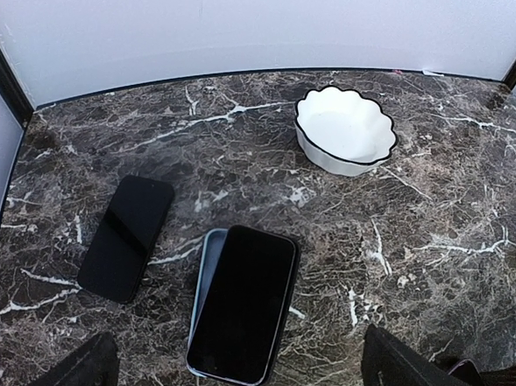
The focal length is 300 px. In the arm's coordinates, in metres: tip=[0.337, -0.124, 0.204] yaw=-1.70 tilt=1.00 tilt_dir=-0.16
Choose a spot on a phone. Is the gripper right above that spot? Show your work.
Phone: at (113, 266)
Where the gripper would land: (232, 361)
Error right in the picture ~ -0.125 m
Error up in the picture ~ 0.093 m
Picture right, in the arm's axes = (cos(yaw), sin(yaw)) = (cos(-1.70), sin(-1.70)) = (-0.129, -0.992)
Picture up, in the arm's axes = (-sin(yaw), cos(yaw)) = (0.992, -0.129)
Move = error right * picture right + error up * picture up = -0.125 * (-0.129, -0.992) + 0.093 * (0.992, -0.129) = (0.108, 0.112) m
Goal = tip + move = (0.337, -0.124) + (0.108, 0.112) = (0.445, -0.012) m
Length of the move = sqrt(0.108**2 + 0.112**2) = 0.156 m
Lined up (within 0.02 m)? 0.156 >= 0.02, so no
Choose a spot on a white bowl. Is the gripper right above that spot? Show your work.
White bowl: at (347, 136)
Where the gripper would land: (232, 361)
Error right in the picture ~ 0.159 m
Error up in the picture ~ 0.272 m
Picture right, in the arm's axes = (cos(yaw), sin(yaw)) = (cos(-1.70), sin(-1.70)) = (-0.129, -0.992)
Picture up, in the arm's axes = (-sin(yaw), cos(yaw)) = (0.992, -0.129)
Move = error right * picture right + error up * picture up = 0.159 * (-0.129, -0.992) + 0.272 * (0.992, -0.129) = (0.249, -0.193) m
Goal = tip + move = (0.337, -0.124) + (0.249, -0.193) = (0.586, -0.317) m
Length of the move = sqrt(0.249**2 + (-0.193)**2) = 0.315 m
Lined up (within 0.02 m)? 0.315 >= 0.02, so no
